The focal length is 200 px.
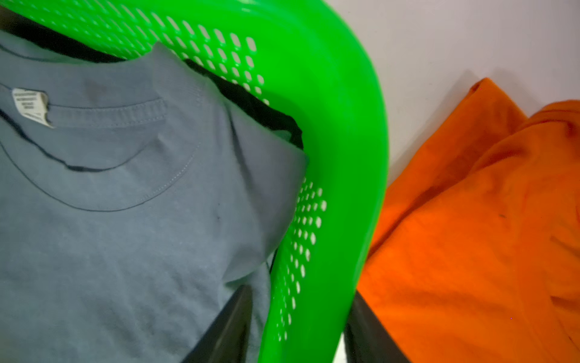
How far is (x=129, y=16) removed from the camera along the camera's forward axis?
0.104m

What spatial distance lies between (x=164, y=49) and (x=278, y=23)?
3.13 inches

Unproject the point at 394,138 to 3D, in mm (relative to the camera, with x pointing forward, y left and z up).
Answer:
(165, -83, 31)

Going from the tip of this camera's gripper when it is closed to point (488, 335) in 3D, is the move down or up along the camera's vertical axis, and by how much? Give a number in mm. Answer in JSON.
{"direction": "down", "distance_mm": 56}

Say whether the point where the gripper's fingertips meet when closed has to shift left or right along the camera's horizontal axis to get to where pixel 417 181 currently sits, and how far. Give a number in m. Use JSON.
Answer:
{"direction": "right", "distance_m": 0.094}

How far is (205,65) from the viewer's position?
117 mm

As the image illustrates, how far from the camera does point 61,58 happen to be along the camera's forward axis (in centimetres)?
13.0

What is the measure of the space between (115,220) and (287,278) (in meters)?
0.122

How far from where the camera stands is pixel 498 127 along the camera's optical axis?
144 millimetres

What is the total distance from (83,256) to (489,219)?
28.6 centimetres

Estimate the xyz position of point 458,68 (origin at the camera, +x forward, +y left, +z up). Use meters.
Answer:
(0.158, -0.129, 0.081)

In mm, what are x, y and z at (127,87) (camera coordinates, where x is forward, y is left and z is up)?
(123, 100, 53)

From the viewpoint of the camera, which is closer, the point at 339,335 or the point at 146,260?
the point at 339,335

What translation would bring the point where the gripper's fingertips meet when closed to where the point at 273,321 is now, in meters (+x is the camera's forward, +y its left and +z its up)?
(0.021, 0.011, -0.024)

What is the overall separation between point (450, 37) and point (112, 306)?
0.314 meters

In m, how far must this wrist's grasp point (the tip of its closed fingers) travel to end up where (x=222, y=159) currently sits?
0.079

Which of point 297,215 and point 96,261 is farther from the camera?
point 96,261

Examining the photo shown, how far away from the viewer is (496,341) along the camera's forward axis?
5.90 inches

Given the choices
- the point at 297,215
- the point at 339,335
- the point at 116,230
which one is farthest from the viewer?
the point at 116,230

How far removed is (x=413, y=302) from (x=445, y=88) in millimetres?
155

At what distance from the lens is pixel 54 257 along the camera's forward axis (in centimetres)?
14.0

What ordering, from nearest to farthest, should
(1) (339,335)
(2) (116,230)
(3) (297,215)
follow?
(1) (339,335) < (3) (297,215) < (2) (116,230)

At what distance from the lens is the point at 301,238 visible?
0.101m

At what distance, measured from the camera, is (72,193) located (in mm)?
134

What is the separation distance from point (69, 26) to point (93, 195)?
0.100m

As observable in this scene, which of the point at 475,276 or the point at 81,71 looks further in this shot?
the point at 475,276

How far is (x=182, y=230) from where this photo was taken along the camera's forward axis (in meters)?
0.135
